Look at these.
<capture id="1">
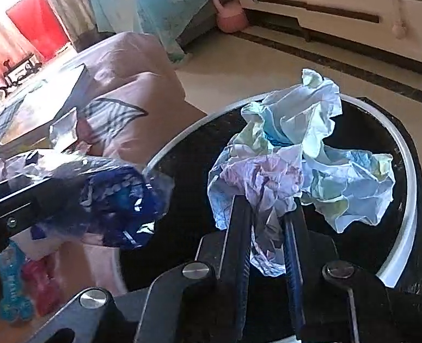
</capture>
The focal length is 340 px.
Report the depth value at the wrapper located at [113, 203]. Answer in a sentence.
It's about 7.3 inches away.
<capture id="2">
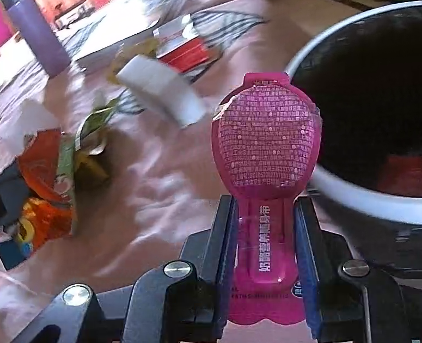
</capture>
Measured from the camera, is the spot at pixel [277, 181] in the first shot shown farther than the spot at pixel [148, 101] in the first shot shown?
no
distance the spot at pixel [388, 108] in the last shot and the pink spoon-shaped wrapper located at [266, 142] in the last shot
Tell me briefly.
Around 8.6 inches.
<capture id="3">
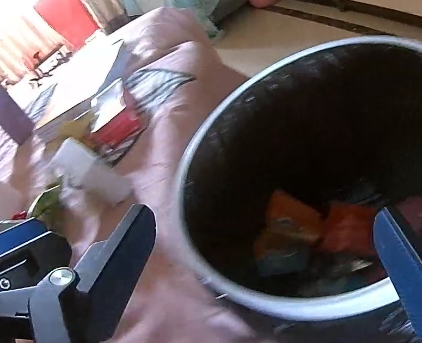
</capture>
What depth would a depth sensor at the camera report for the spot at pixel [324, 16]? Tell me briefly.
About 49.3 inches from the camera.
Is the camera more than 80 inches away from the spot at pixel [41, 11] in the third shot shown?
yes
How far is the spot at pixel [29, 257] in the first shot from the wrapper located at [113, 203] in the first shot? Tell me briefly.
~6.3 inches
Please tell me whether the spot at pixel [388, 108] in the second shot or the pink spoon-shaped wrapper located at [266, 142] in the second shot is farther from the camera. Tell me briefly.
the spot at pixel [388, 108] in the second shot
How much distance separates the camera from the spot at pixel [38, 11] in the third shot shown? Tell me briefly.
Approximately 119.7 inches.
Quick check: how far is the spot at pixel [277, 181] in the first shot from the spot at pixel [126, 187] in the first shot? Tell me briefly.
Around 3.7 inches.
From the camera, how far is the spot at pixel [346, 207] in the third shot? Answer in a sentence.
That's 10.6 inches.
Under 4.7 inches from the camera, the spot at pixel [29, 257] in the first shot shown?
no
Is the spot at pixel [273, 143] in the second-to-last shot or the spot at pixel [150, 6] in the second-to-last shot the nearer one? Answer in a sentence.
It looks like the spot at pixel [273, 143] in the second-to-last shot is nearer.
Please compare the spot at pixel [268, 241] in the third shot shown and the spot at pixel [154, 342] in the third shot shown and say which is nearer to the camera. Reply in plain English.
The spot at pixel [154, 342] in the third shot shown, I think.
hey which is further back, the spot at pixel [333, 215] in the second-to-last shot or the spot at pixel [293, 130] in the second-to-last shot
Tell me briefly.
Farther: the spot at pixel [333, 215] in the second-to-last shot
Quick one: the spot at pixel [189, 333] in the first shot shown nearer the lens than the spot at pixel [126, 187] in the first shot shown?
yes
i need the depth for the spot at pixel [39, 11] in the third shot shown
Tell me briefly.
Approximately 119.8 inches.
